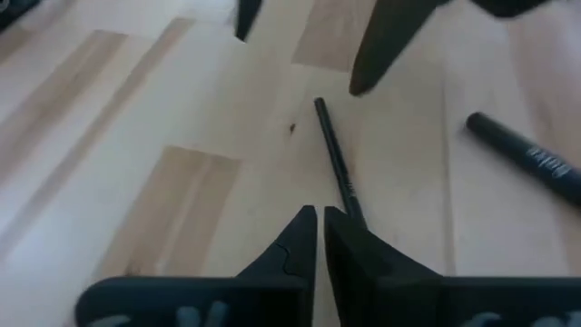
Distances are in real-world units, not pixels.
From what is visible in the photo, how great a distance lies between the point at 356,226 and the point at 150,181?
0.301 ft

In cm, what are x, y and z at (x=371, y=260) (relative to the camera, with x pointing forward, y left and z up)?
(6.5, -1.8, -2.1)

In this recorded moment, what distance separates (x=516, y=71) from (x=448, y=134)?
0.244 ft

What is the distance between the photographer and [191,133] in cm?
14.3

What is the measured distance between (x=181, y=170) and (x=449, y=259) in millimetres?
116

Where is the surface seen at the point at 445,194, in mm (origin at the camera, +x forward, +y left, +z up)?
(126, -66, -13)

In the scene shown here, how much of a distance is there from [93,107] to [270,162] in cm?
9.9

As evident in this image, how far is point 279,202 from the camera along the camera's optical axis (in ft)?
0.407

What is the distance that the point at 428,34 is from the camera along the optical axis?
19.3 cm

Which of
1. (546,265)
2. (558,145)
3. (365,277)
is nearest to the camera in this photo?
(365,277)

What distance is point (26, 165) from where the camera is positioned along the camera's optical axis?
13.2 cm

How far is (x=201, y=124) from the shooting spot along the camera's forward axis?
146 millimetres

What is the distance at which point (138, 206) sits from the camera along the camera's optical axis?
0.122m

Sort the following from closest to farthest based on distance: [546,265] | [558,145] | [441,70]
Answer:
[546,265]
[558,145]
[441,70]

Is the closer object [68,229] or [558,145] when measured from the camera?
[68,229]

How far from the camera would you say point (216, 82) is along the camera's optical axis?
6.47 inches

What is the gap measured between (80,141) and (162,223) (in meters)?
0.064

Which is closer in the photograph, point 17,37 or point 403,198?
point 403,198

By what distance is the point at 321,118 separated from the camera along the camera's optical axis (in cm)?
14.8

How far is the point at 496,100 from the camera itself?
0.159 m

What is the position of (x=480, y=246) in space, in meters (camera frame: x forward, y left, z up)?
(0.113, -0.073, -0.032)

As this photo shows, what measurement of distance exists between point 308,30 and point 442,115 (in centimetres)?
10.0

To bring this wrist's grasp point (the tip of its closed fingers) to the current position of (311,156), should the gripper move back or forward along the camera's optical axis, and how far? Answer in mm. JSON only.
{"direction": "forward", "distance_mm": 28}

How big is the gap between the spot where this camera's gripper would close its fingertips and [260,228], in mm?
26

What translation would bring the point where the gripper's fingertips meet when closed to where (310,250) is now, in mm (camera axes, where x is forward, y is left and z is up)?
(-38, 6, -2)

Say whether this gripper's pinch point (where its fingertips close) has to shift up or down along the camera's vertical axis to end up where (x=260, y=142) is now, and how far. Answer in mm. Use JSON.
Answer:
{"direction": "up", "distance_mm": 29}

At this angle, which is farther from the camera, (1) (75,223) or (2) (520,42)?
(2) (520,42)
